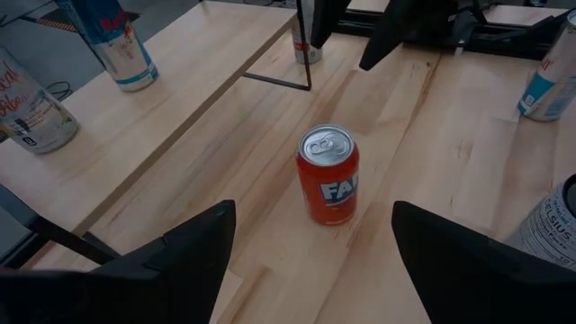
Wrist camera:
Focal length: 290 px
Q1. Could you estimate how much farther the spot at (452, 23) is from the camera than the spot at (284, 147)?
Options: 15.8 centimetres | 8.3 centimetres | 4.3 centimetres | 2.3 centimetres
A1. 8.3 centimetres

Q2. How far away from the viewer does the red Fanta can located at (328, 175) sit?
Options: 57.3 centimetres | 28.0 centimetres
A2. 28.0 centimetres

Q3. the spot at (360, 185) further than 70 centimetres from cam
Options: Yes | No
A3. No

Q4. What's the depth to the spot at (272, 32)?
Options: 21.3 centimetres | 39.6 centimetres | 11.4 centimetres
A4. 39.6 centimetres

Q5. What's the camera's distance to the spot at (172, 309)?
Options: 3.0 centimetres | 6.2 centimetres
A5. 6.2 centimetres

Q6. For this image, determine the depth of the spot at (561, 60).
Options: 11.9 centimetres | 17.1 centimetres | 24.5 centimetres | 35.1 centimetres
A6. 35.1 centimetres

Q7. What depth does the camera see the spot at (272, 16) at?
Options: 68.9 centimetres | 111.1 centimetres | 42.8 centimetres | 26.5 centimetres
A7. 42.8 centimetres

